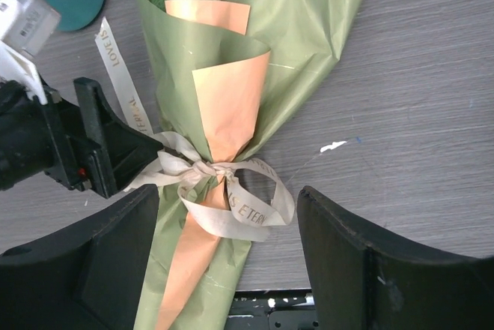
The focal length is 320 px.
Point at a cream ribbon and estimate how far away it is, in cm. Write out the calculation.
Position in the image: (166, 172)
Opposite edges: (158, 158), (288, 223)
Size in pixels = √((288 - 158)² + (223 - 158)²) = 145 px
Actual size ≈ 15.3 cm
Distance = focal length · actual size / size in pixels = 320 · 15.3 / 145 = 33.8 cm
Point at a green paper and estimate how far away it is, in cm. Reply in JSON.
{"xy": [305, 1], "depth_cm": 27.7}
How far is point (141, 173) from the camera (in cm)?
31.6
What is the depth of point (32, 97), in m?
0.239
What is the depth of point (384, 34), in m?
0.340
